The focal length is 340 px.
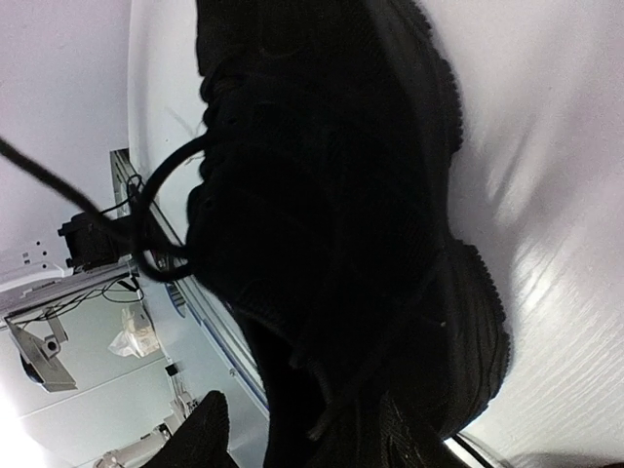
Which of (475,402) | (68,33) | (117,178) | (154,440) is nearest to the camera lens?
(475,402)

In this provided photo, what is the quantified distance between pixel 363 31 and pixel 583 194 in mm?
102

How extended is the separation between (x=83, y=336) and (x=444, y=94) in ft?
5.586

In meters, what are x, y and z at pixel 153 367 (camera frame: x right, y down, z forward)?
(-0.854, 0.747, 1.668)

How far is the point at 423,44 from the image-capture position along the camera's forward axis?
11.1cm

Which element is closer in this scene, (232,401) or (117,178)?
(232,401)

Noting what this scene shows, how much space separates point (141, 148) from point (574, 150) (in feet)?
1.820

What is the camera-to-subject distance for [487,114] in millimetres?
117

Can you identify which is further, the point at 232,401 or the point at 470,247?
the point at 232,401

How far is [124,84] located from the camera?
0.500 m

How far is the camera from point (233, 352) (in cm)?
38.6

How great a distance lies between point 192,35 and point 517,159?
0.301 metres

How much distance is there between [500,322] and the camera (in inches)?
5.14

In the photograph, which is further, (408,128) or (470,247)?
(470,247)

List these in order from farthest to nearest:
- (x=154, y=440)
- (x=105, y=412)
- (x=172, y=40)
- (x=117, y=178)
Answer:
1. (x=105, y=412)
2. (x=154, y=440)
3. (x=117, y=178)
4. (x=172, y=40)

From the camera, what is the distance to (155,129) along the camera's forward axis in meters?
0.416

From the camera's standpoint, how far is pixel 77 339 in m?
1.280

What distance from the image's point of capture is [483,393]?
0.408 feet

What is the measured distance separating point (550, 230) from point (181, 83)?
0.349 m

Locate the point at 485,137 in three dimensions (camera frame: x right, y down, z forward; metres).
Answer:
(0.074, -0.040, 0.121)

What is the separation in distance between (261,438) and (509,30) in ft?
1.742

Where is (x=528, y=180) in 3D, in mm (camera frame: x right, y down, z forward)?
(89, -21, 112)

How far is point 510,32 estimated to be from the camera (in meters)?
0.097
